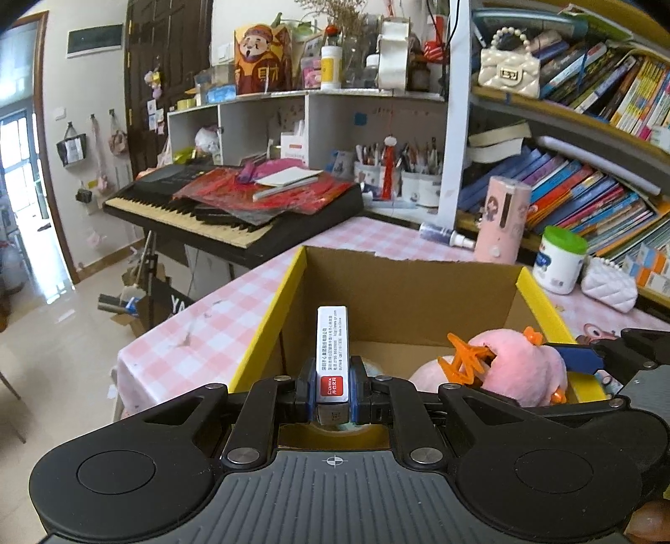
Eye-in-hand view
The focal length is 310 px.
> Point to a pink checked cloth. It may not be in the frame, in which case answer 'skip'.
x=235, y=310
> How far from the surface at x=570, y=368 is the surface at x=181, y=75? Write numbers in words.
One hundred ninety-three centimetres
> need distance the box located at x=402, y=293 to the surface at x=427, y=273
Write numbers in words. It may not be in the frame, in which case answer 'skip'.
Three centimetres
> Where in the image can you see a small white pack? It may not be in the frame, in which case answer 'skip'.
x=332, y=356
